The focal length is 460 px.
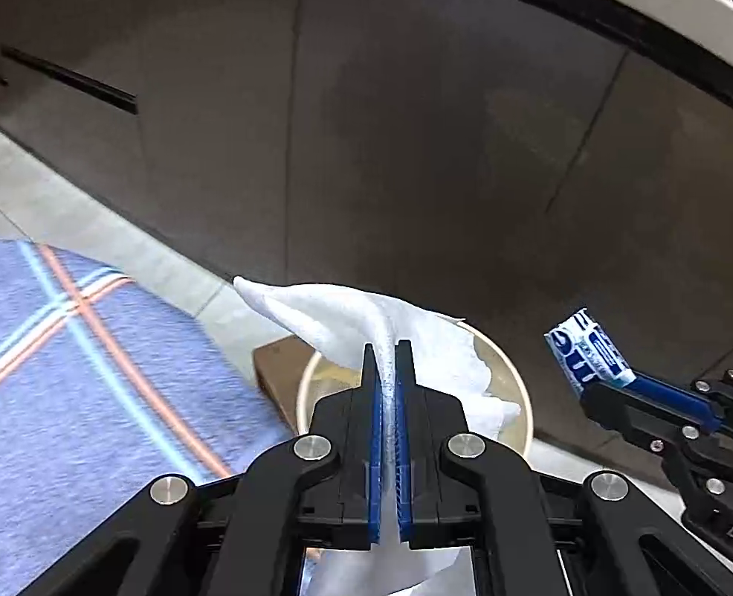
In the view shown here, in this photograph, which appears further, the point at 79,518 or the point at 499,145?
the point at 499,145

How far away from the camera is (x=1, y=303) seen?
0.237 metres

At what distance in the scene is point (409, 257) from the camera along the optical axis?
23.98 inches

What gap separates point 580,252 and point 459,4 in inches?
11.66

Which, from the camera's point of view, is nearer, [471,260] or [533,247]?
[533,247]

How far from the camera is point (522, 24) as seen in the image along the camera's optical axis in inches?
12.82

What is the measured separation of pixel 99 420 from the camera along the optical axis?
8.41 inches

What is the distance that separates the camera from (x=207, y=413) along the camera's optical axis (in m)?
0.229

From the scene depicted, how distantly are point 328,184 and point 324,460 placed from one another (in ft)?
1.757

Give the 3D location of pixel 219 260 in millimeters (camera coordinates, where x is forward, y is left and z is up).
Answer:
(875, 293, 70)

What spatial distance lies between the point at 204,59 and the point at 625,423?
602 mm

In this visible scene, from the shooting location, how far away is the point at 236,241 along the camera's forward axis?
795mm

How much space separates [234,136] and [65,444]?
50.2 cm

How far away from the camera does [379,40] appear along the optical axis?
1.310ft

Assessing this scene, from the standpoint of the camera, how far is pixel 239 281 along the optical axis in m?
0.156

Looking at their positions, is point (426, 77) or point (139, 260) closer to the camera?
point (426, 77)

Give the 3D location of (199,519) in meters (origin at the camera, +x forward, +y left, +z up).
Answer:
(0.071, 0.030, -0.040)

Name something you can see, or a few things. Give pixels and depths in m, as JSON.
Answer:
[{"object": "blue checked tablecloth", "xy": [27, 382], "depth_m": 0.214}, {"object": "cardboard box", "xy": [279, 371], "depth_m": 0.600}, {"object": "pale round trash bin", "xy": [514, 382], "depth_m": 0.372}, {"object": "white paper tissue", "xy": [346, 319], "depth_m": 0.153}]
